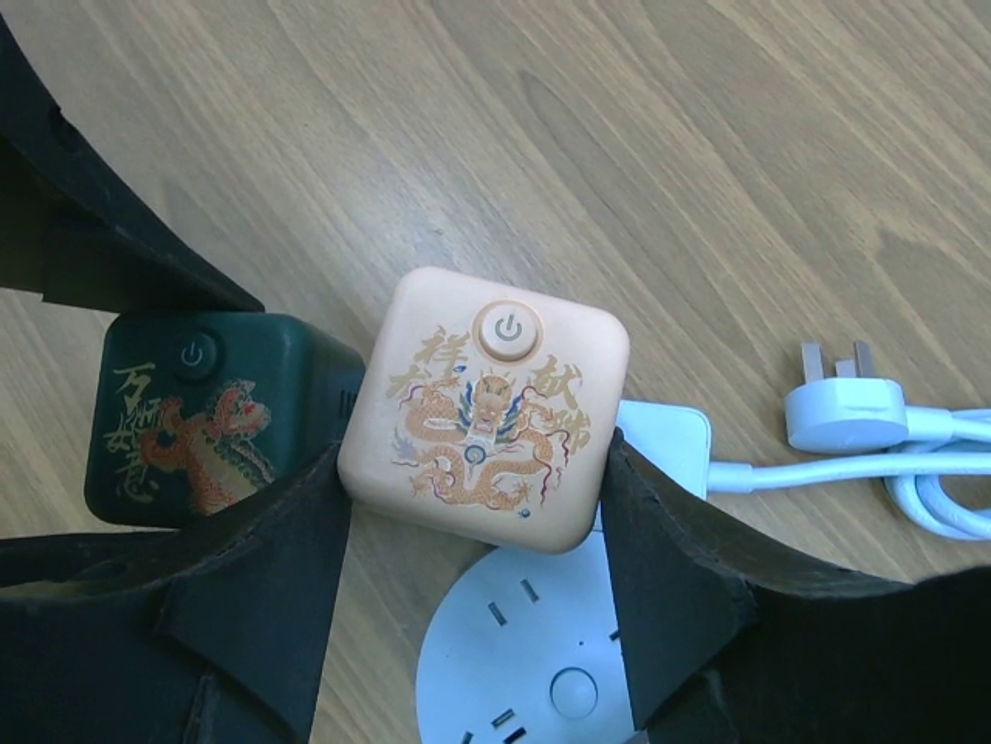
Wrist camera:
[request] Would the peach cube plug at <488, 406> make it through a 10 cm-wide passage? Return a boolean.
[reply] true
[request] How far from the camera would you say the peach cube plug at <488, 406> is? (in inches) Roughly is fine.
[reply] Its depth is about 5 in.
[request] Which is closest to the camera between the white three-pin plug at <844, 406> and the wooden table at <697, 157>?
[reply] The white three-pin plug, it seems.
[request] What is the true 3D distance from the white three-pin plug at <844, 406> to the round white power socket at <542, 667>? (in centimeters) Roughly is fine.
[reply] About 13 cm apart.
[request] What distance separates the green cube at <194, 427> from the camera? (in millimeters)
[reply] 151 mm from the camera.
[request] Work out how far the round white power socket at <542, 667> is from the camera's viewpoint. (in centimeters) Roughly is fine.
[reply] The camera is 19 cm from the round white power socket at <542, 667>.
